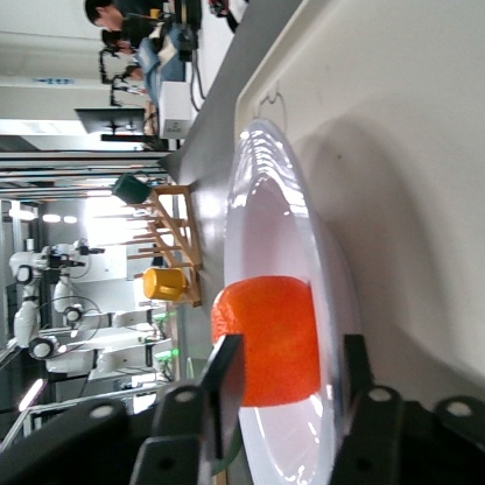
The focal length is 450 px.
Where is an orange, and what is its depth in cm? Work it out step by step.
Pixel: (267, 309)
Opposite edges: (257, 278), (273, 405)
Span in pixels = √((273 - 257)² + (405 - 278)²) = 128 px
True span ≈ 6.1 cm
Distance = focal length · true span / span in pixels = 450 · 6.1 / 128 = 21.4 cm
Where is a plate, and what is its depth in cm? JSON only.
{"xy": [275, 233], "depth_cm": 28.4}
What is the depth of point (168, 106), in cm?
108.3
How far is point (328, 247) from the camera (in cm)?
20.8
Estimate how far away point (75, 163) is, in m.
1.335
